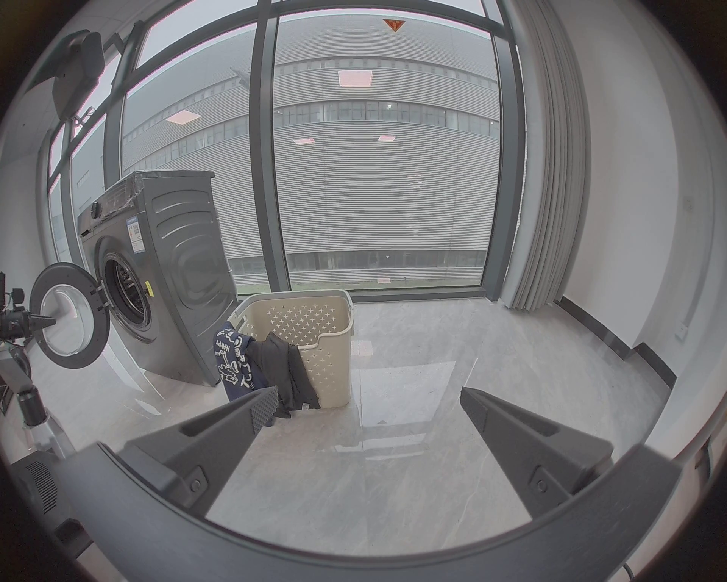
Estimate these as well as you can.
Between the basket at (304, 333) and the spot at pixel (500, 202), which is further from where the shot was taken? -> It's the spot at pixel (500, 202).
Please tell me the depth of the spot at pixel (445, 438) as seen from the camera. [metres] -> The camera is 0.510 metres from the spot at pixel (445, 438).
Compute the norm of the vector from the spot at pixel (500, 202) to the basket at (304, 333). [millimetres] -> Looks like 1399 millimetres.
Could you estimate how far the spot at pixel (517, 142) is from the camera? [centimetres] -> Depth: 79.7 centimetres.
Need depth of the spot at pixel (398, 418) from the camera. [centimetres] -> I'd estimate 59.2 centimetres.
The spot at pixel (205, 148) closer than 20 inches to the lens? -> No.
